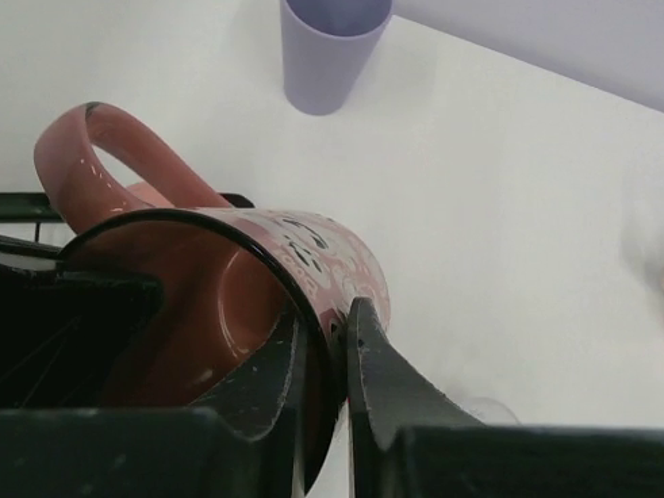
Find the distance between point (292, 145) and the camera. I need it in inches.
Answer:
19.0
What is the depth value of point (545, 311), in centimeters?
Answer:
47.6
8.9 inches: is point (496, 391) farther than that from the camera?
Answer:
Yes.
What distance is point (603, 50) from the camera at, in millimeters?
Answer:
525
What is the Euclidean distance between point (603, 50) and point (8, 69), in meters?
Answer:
0.565
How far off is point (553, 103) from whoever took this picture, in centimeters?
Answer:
54.8
